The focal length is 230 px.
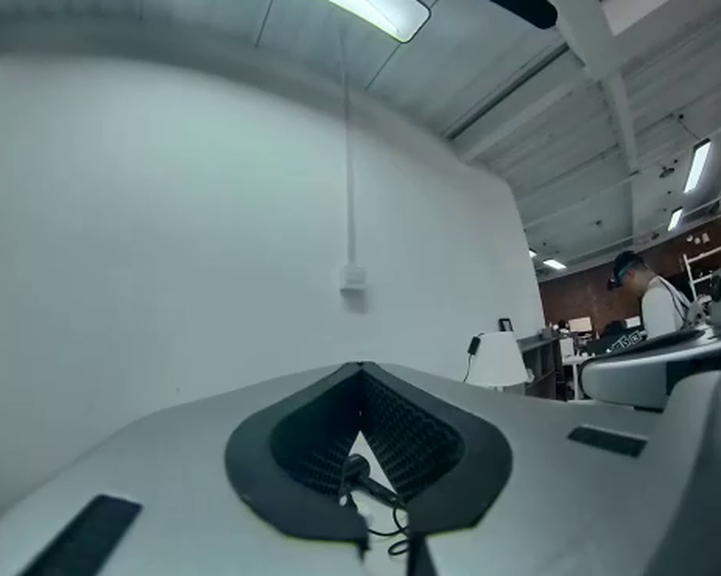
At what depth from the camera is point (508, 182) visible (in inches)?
80.53

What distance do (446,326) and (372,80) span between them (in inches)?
58.23

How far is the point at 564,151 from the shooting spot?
1546 mm

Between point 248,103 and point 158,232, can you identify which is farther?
point 248,103

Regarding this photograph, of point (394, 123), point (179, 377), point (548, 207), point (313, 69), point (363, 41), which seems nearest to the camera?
point (179, 377)

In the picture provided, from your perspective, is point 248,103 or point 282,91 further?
point 282,91

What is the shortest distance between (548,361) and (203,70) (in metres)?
2.658

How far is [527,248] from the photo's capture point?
6.176 ft

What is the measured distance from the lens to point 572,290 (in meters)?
3.649

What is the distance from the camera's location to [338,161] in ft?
3.060

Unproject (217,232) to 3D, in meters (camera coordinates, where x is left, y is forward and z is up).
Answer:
(0.439, 0.637, 0.157)

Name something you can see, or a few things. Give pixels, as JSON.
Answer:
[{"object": "cord", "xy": [400, 530]}, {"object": "hair dryer", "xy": [352, 470]}]

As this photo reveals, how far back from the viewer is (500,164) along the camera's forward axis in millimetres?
1792

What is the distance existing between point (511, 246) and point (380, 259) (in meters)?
1.365

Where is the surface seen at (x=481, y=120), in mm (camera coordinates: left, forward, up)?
(-903, 1326, 1184)

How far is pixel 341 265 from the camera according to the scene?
84.8cm

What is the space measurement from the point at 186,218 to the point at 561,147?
273.6 centimetres

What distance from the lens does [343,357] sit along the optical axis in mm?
787
